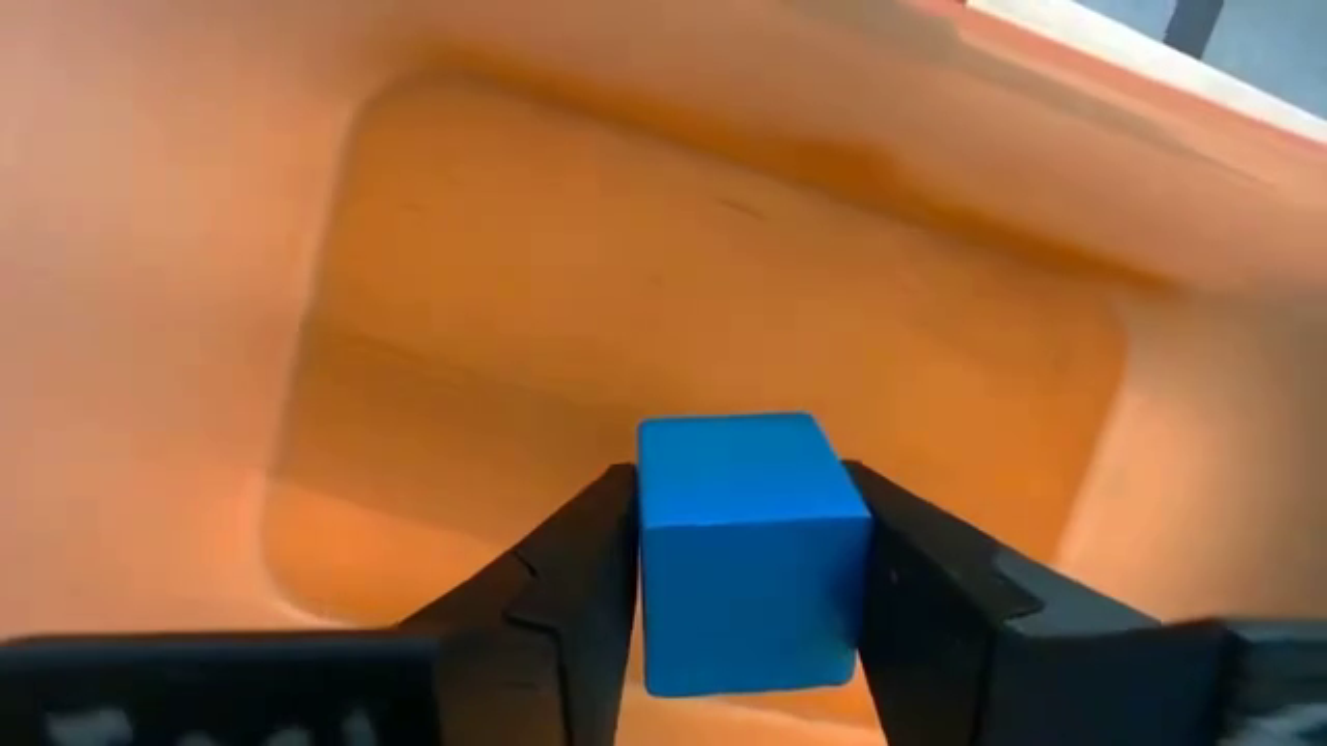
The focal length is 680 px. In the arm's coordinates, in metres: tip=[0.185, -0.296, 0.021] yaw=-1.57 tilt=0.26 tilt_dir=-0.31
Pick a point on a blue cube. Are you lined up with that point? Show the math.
Blue cube: at (747, 543)
Going straight down, the gripper lands at: (739, 489)
Error right in the picture ≈ -0.003 m
Error up in the picture ≈ 0.000 m
Picture right, in the arm's axes = (cos(yaw), sin(yaw)) = (cos(-1.57), sin(-1.57)) = (0.001, -1.000)
Picture up, in the arm's axes = (-sin(yaw), cos(yaw)) = (1.000, 0.001)
Move = error right × picture right + error up × picture up = -0.003 × (0.001, -1.000) + 0.000 × (1.000, 0.001) = (0.000, 0.003) m
Target = tip + move = (0.185, -0.296) + (0.000, 0.003) = (0.185, -0.293) m
Distance to move = √(0.000² + 0.003²) = 0.003 m
Lined up (within 0.02 m)? 0.003 < 0.02, so yes
